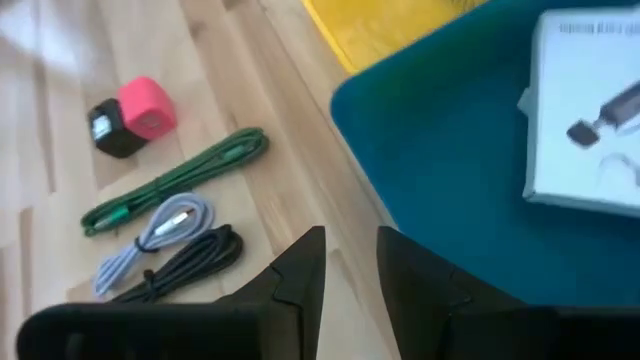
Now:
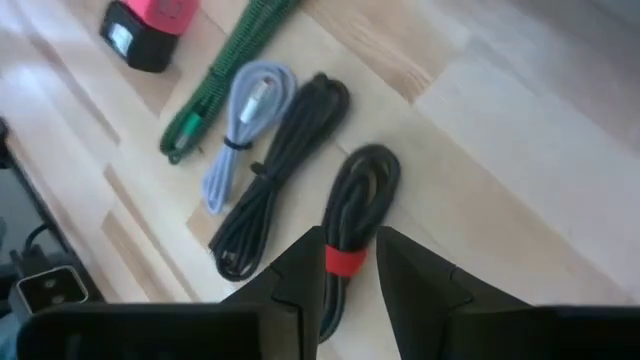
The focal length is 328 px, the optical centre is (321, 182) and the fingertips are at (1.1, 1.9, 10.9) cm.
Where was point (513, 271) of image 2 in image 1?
out of view
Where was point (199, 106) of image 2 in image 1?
[132, 202]
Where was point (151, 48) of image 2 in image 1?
[122, 141]
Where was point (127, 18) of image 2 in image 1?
[116, 115]
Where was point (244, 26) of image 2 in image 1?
[196, 163]
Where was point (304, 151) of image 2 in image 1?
[191, 278]
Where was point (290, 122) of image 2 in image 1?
[190, 251]
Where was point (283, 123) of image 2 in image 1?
[185, 249]
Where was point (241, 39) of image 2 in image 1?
[190, 170]
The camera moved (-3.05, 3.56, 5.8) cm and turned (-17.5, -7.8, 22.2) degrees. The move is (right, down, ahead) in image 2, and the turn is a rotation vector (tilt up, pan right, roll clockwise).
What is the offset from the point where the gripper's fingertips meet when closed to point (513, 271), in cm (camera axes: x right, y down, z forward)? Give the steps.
In image 1: out of view, so can't triangulate
Depth ~ 15.7 cm
Right of the camera = (x - centre x) * depth / focal length = (513 - 321) * 15.7 / 328 = 9.2 cm
Down from the camera = (y - centre y) * depth / focal length = (271 - 182) * 15.7 / 328 = 4.3 cm
From the fingertips = (right, down, depth) - fingertips = (9.2, 4.3, 15.7) - (1.1, 1.9, 10.9) = (8.1, 2.4, 4.8) cm
If I closed now, would that point be between the fingertips? no
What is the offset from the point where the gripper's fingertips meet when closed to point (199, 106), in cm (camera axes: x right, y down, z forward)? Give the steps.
In image 1: (132, 202)
Lens distortion: small
Without the rotation = (132, 202) rotated by (17.5, 7.8, -22.2) degrees = (188, 163)
Parallax in y = 163 - 106 = 57 px
Pixels from centre = 163 - 182 = -19 px
Depth = (focal length * move down - pixels from centre * move ahead) / parallax = (328 * 3.56 - (-19) * 5.8) / 57 = (1167.68 - (-110.2)) / 57 = 1277.88 / 57 = 22.4 cm
Right of the camera = (x - centre x) * depth / focal length = (199 - 321) * 22.4 / 328 = -8.3 cm
Down from the camera = (y - centre y) * depth / focal length = (106 - 182) * 22.4 / 328 = -5.2 cm
From the fingertips = (right, down, depth) - fingertips = (-8.3, -5.2, 22.4) - (1.1, 1.9, 10.9) = (-9.4, -7.1, 11.5) cm
If I closed now, would that point be between the fingertips? no
